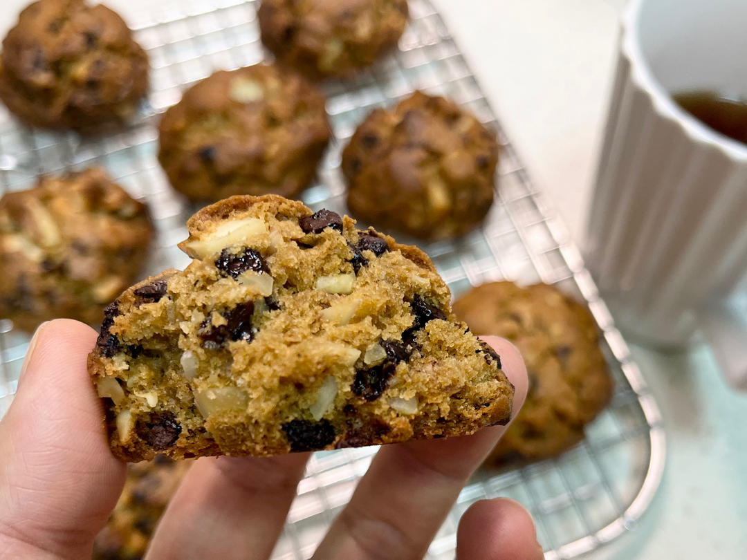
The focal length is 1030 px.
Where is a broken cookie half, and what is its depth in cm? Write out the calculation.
Position in the image: (288, 342)
Edges: (97, 342), (497, 357)
Apparent size = √((497 - 97)² + (357 - 342)²) = 400 px
True size ≈ 6.5 cm
Depth = focal length × true size / apparent size = 1030 × 6.5 / 400 = 16.7 cm
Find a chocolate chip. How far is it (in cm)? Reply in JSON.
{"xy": [230, 328], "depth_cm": 16.3}
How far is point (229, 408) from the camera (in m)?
0.162
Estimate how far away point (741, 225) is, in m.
0.208
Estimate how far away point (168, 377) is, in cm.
17.0
